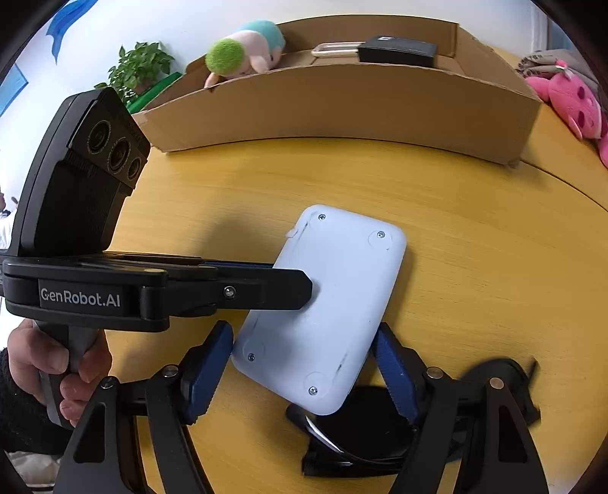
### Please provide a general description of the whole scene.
A person holds a black gripper device labelled "GenRobot.AI" near a white, rounded rectangular object with screws at its corners, and the jaws of another gripper are visible at the bottom edge. A pair of dark sunglasses lies nearby on a yellow wood-toned table. In the background are an open cardboard box with a plush toy and other items, a leafy green plant, and a pink plush toy.

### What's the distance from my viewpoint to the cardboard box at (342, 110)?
15.0cm

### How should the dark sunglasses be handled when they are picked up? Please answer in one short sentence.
They should be grasped gently by the frame, without pressing on or scratching the lenses.

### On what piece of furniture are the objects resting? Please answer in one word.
Table

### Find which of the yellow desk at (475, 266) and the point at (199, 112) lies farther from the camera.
the point at (199, 112)

